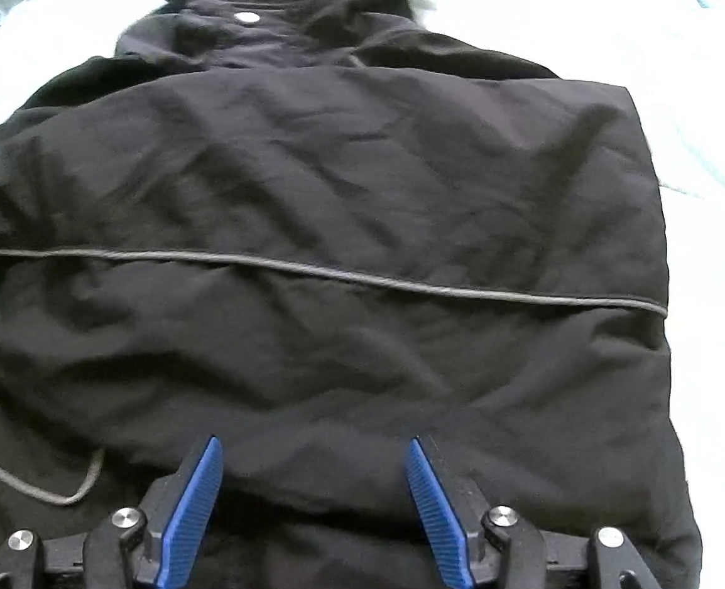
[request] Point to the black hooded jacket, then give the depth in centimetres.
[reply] (293, 226), 16.5 centimeters
